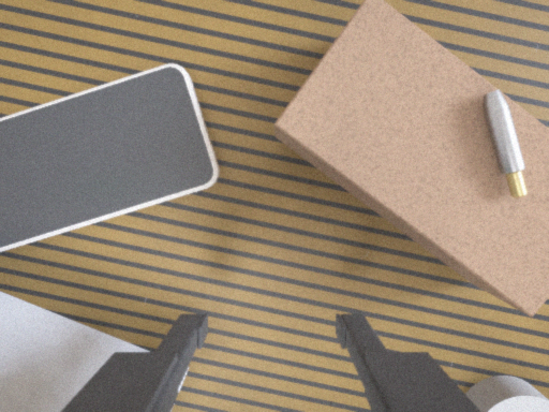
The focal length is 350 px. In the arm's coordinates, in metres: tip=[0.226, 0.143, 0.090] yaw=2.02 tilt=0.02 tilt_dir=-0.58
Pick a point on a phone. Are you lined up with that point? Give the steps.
Phone: at (102, 155)
Where the gripper would land: (273, 296)
Offset right in the image ~ -0.092 m
Offset up in the image ~ 0.080 m
Image right, in the arm's axes = (cos(yaw), sin(yaw)) = (cos(2.02), sin(2.02)) = (-0.434, 0.901)
Image up, in the arm's axes = (-sin(yaw), cos(yaw)) = (-0.901, -0.434)
Move = offset right * image right + offset up * image up = -0.092 * (-0.434, 0.901) + 0.080 * (-0.901, -0.434) = (-0.032, -0.118) m
Goal = tip + move = (0.226, 0.143) + (-0.032, -0.118) = (0.194, 0.025) m
Distance to move = sqrt((-0.032)**2 + (-0.118)**2) = 0.122 m
Lined up (within 0.02 m)? 0.122 >= 0.02, so no
